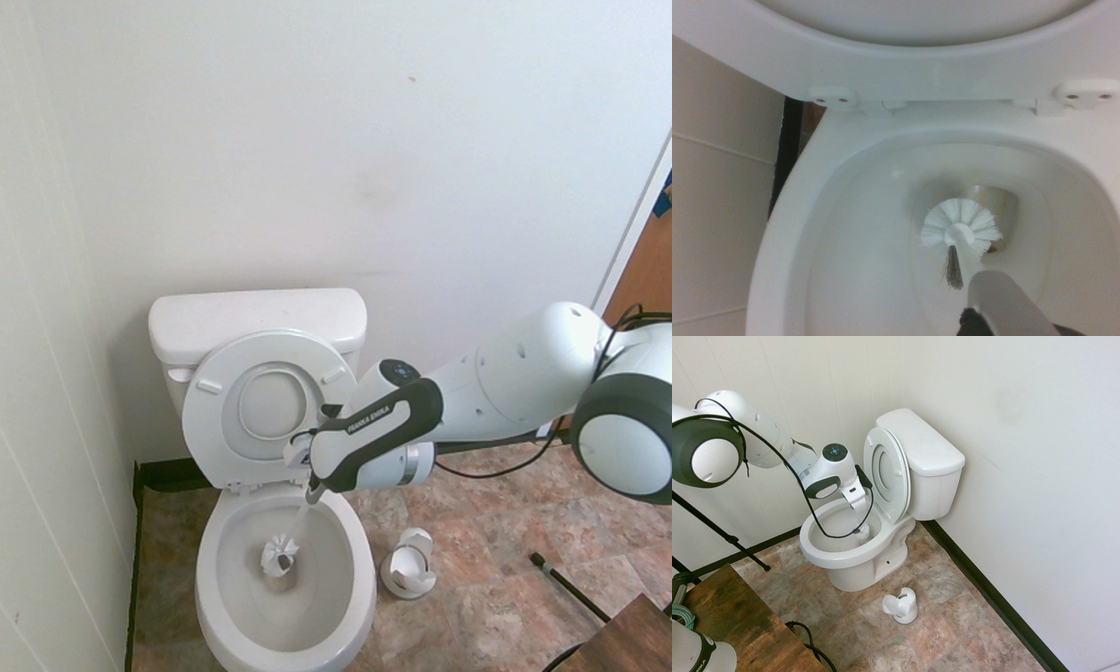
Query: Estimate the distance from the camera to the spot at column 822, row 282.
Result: 44 cm
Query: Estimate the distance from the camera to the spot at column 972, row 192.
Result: 58 cm
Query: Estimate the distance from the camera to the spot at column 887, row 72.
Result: 29 cm
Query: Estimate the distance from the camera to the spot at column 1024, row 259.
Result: 52 cm
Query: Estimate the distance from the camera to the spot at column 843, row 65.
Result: 29 cm
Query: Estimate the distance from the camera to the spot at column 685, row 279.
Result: 59 cm
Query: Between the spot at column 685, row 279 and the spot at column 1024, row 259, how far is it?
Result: 46 cm
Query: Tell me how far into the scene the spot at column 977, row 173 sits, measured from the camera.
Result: 52 cm
